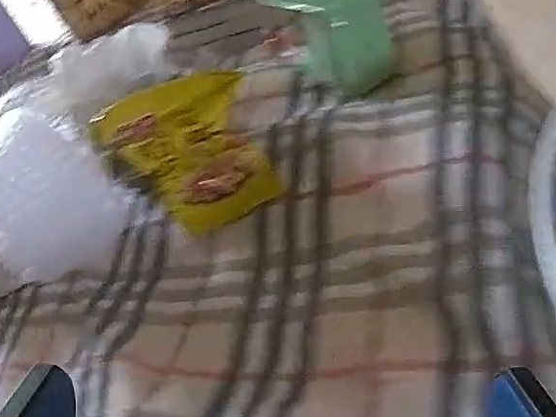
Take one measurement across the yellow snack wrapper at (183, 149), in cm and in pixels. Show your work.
True size ≈ 6.2 cm
Opposite edges: (160, 85), (213, 229)
Size in pixels = √((213 − 160)² + (229 − 85)²) = 153 px
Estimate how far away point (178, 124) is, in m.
0.215
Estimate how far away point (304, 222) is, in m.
0.224
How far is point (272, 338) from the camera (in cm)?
19.6
